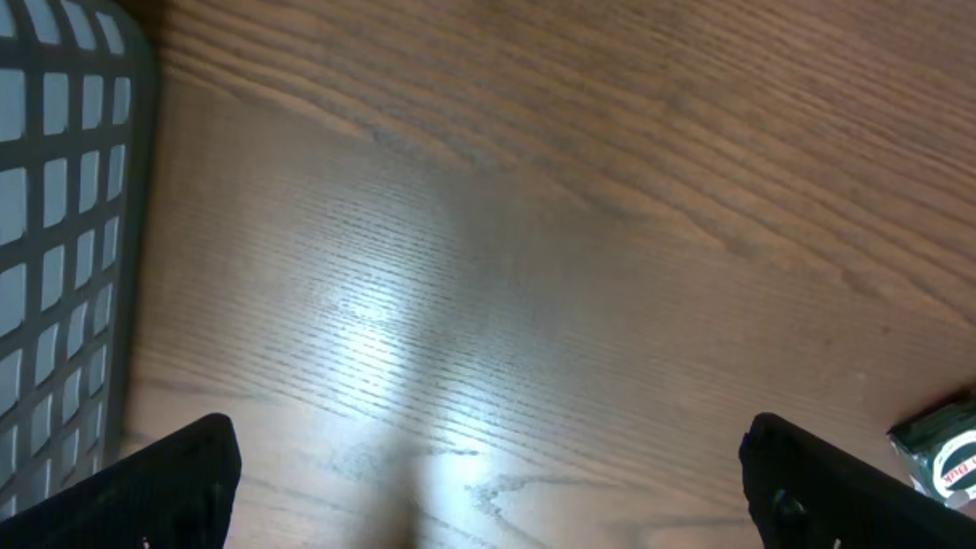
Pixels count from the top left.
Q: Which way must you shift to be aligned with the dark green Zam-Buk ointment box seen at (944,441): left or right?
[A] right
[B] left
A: A
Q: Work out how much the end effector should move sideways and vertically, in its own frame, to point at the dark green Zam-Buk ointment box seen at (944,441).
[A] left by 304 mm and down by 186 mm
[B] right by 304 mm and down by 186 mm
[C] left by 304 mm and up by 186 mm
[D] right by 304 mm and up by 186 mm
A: B
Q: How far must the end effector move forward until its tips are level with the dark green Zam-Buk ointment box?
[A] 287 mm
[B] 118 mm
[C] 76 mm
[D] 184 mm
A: D
